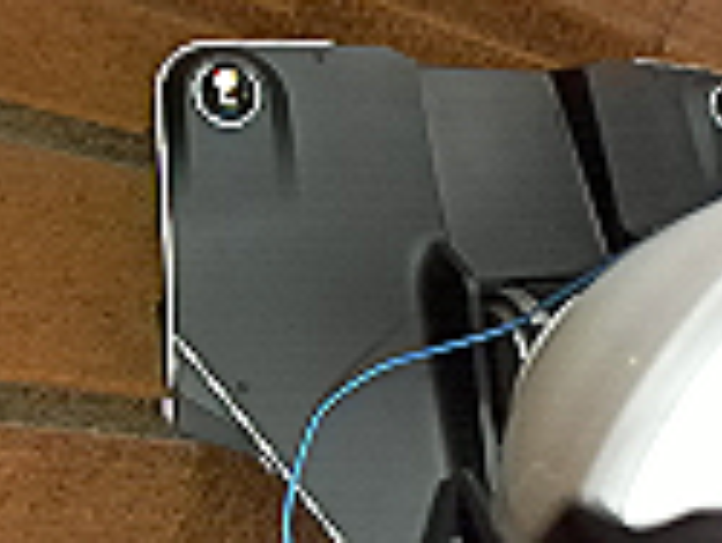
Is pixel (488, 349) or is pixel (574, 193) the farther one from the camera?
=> pixel (574, 193)
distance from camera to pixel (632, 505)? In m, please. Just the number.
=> 0.126
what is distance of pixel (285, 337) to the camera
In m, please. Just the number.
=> 0.405
